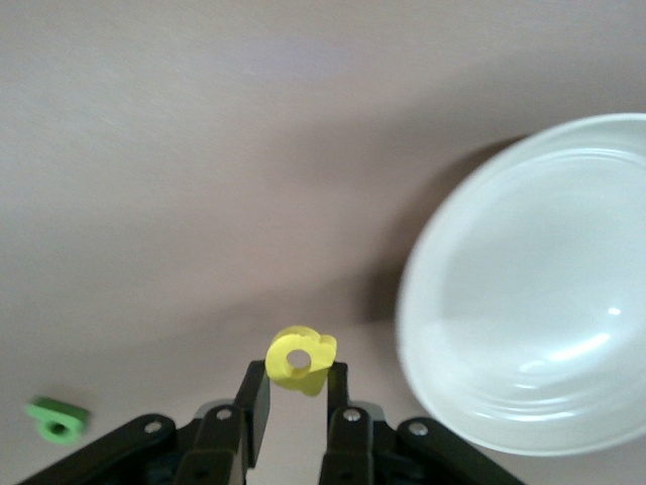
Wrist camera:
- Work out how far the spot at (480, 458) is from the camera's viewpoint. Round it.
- ~10 cm
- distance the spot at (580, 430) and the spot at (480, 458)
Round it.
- ~20 cm
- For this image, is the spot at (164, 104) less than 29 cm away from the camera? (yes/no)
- yes
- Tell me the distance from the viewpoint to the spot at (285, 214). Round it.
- ~21 cm
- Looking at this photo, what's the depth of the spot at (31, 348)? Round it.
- ~23 cm
